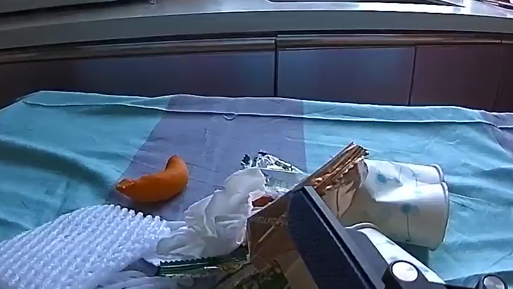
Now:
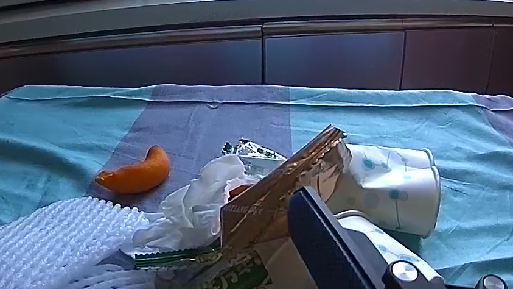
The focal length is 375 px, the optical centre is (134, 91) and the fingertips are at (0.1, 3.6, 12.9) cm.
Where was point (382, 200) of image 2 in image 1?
[394, 213]
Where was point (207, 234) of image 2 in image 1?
[232, 243]
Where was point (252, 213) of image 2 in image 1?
[279, 225]
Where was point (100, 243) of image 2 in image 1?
[126, 250]
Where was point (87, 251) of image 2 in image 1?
[114, 258]
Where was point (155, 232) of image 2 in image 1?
[178, 241]
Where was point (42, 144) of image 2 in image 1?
[61, 150]
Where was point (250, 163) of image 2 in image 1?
[269, 175]
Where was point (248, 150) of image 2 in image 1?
[267, 163]
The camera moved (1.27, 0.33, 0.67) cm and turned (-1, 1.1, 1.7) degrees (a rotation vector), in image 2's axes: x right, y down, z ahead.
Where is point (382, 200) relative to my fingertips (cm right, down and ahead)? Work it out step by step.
In image 1: (394, 213)
Lens distortion: too large to triangulate
Depth by eye ≈ 18.5 cm
Right of the camera ≈ 15.1 cm
Down from the camera ≈ 6.7 cm
From the fingertips = (right, down, depth) - fingertips = (15.1, 6.7, 18.5) - (0.1, 3.6, 12.9) = (15.0, 3.1, 5.6) cm
Between the fingers? no
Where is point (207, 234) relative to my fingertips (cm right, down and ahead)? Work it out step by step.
In image 1: (232, 243)
Lens distortion: too large to triangulate
Depth by eye ≈ 16.8 cm
Right of the camera ≈ 3.5 cm
Down from the camera ≈ 6.9 cm
From the fingertips = (right, down, depth) - fingertips = (3.5, 6.9, 16.8) - (0.1, 3.6, 12.9) = (3.4, 3.3, 3.9) cm
Between the fingers? no
